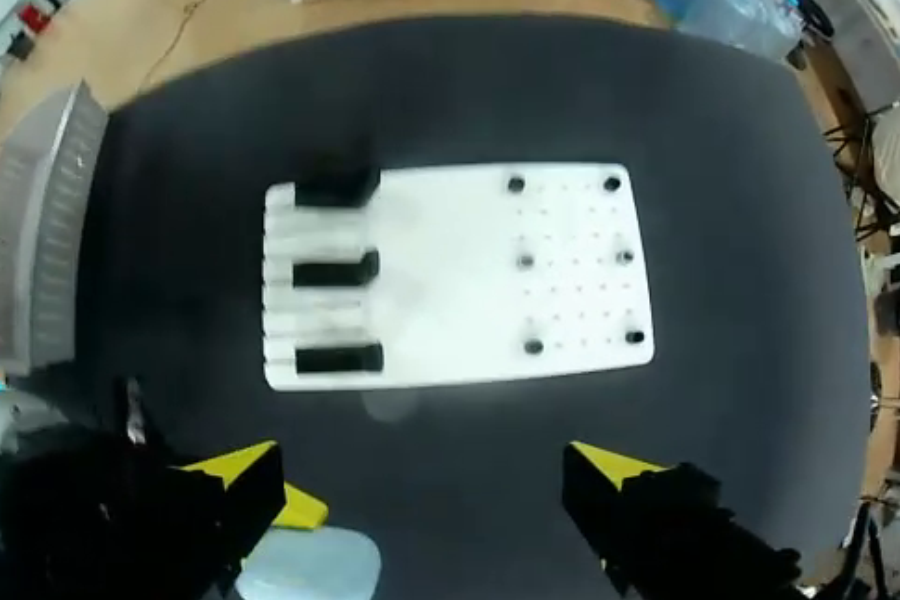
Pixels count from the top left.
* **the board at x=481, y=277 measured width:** 16 cm.
